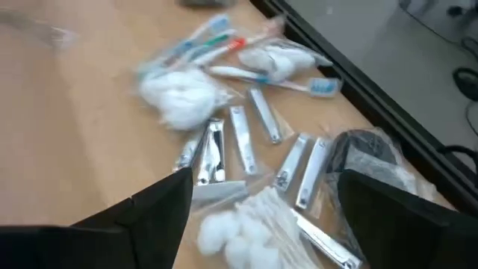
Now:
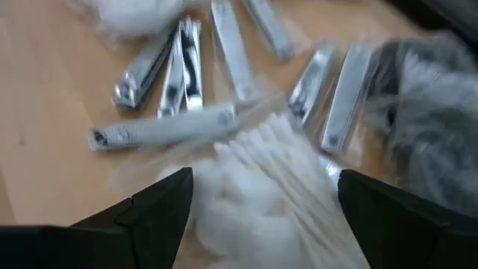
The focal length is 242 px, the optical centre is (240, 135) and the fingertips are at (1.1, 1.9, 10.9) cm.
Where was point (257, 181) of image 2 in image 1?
[259, 227]
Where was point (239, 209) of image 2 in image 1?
[248, 242]
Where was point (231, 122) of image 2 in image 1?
[243, 190]
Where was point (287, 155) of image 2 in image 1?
[275, 213]
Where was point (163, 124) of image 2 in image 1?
[203, 189]
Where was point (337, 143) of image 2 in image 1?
[306, 203]
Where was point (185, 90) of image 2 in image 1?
[215, 166]
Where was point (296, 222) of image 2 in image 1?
[280, 252]
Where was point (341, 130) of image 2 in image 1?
[308, 195]
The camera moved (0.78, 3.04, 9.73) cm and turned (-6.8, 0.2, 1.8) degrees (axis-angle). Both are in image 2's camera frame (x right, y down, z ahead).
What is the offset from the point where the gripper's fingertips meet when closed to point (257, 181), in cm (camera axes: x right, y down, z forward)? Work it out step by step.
Same point in image 1: (259, 227)
Lens distortion: small
With the camera's turn undone = (259, 227) rotated by (6.8, -0.2, -1.8) degrees = (260, 195)
Shift in y = 195 − 181 = 14 px
Pixels from centre = 195 − 135 = 60 px
Depth = (focal length × move down − pixels from centre × move ahead) / shift = (242 × 3.04 − 60 × 9.73) / 14 = (735.68 − 583.8) / 14 = 151.88 / 14 = 10.8 cm
Right of the camera = (x − centre x) × depth / focal length = (257 − 240) × 10.8 / 242 = 0.8 cm
Down from the camera = (y − centre y) × depth / focal length = (181 − 135) × 10.8 / 242 = 2.1 cm
From the fingertips = (right, down, depth) − fingertips = (0.8, 2.1, 10.8) − (1.1, 1.9, 10.9) = (-0.3, 0.2, -0.1) cm
Is that point where the fingertips would close? yes
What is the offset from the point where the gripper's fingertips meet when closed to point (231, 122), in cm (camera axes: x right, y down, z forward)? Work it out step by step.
Same point in image 1: (243, 190)
Lens distortion: small
With the camera's turn undone = (243, 190) rotated by (6.8, -0.2, -1.8) degrees = (243, 160)
Shift in y = 160 − 122 = 38 px
Pixels from centre = 160 − 135 = 25 px
Depth = (focal length × move down − pixels from centre × move ahead) / shift = (242 × 3.04 − 25 × 9.73) / 38 = (735.68 − 243.25) / 38 = 492.43 / 38 = 13.0 cm
Right of the camera = (x − centre x) × depth / focal length = (231 − 240) × 13.0 / 242 = -0.5 cm
Down from the camera = (y − centre y) × depth / focal length = (122 − 135) × 13.0 / 242 = -0.7 cm
From the fingertips = (right, down, depth) − fingertips = (-0.5, -0.7, 13.0) − (1.1, 1.9, 10.9) = (-1.6, -2.6, 2.1) cm
Is that point where the fingertips would close? no
